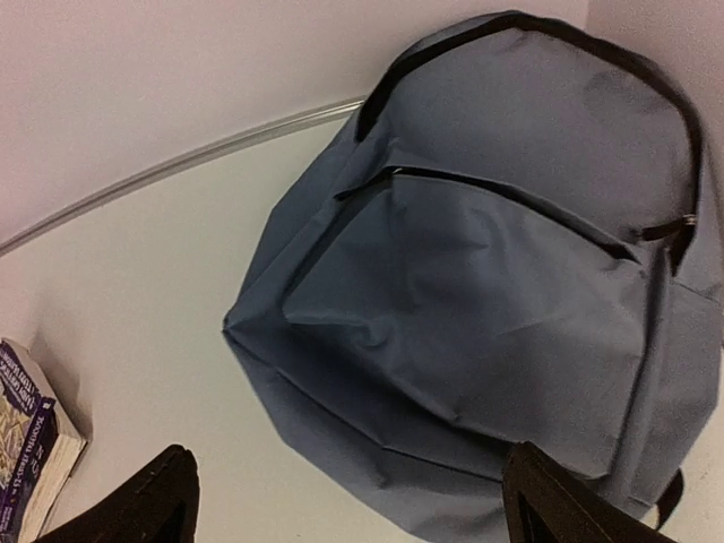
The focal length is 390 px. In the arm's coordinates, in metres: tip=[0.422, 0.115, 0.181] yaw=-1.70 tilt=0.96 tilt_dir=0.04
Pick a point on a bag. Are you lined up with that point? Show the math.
Bag: pixel (487, 276)
Going straight down, the gripper lands at: (409, 460)
Offset right in the picture ≈ 0.055 m
Offset up in the picture ≈ 0.110 m
Picture right, in the arm's axes = (cos(yaw), sin(yaw)) = (cos(-1.70), sin(-1.70)) = (-0.129, -0.992)
Picture up, in the arm's axes = (-sin(yaw), cos(yaw)) = (0.992, -0.129)
Move = offset right × picture right + offset up × picture up = 0.055 × (-0.129, -0.992) + 0.110 × (0.992, -0.129) = (0.102, -0.069) m
New position = tip + move = (0.422, 0.115) + (0.102, -0.069) = (0.524, 0.046) m
Distance to move = √(0.102² + (-0.069)²) = 0.123 m
Lined up (within 0.02 m)? 0.123 ≥ 0.02, so no
